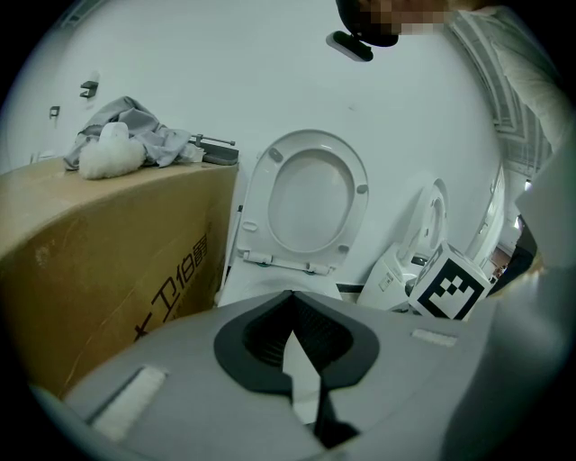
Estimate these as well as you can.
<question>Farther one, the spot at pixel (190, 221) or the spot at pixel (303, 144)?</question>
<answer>The spot at pixel (303, 144).</answer>
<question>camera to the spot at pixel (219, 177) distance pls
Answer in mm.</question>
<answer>350 mm.</answer>
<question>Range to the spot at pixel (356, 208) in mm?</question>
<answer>382 mm.</answer>
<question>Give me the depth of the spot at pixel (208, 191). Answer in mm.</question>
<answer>309 mm.</answer>
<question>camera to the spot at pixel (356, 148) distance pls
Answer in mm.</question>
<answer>514 mm.</answer>
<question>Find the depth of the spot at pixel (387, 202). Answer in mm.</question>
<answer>650 mm.</answer>
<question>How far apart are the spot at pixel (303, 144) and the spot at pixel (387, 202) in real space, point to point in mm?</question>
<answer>611 mm.</answer>
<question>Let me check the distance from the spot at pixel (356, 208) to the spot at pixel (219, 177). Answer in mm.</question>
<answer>412 mm.</answer>
